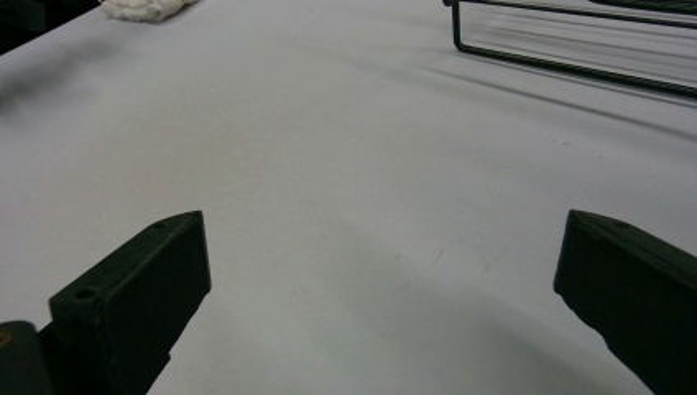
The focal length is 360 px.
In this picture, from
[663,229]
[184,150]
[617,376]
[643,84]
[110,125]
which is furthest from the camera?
[110,125]

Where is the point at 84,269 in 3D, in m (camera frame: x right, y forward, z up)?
(-0.139, 0.188, -0.038)

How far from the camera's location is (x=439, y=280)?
139 millimetres

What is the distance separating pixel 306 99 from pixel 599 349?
199 mm

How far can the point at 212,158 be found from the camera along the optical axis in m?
0.222

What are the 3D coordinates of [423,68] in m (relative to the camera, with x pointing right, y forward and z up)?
(0.048, 0.229, 0.083)

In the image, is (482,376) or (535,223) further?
(535,223)

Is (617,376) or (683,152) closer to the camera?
(617,376)

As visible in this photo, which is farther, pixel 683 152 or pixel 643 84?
pixel 643 84

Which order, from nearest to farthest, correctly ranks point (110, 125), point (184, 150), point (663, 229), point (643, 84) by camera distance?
1. point (663, 229)
2. point (643, 84)
3. point (184, 150)
4. point (110, 125)

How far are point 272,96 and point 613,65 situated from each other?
20.5 cm

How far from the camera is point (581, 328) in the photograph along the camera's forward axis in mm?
117

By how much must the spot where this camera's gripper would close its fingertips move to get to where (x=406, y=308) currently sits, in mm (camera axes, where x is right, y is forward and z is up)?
(13, 22, -35)

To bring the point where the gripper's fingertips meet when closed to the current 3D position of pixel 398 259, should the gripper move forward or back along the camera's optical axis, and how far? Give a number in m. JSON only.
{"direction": "forward", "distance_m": 0.036}

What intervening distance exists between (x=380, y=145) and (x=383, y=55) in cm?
9.1

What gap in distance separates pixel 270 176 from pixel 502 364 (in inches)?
5.57

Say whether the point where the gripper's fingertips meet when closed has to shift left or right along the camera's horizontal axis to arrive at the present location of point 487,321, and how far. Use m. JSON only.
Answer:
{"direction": "right", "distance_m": 0.040}

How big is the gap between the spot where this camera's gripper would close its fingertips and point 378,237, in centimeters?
4.7

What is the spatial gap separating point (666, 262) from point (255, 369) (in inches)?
5.01

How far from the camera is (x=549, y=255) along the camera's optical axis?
0.134 metres

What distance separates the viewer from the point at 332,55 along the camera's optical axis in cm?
26.5

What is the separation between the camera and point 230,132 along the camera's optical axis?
9.24 inches

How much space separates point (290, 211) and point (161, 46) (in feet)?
0.937

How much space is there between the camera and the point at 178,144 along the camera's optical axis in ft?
0.791

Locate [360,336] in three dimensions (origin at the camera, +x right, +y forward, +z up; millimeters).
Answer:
(5, 132, -52)

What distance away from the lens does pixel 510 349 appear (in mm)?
118

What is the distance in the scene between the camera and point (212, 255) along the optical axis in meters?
0.173
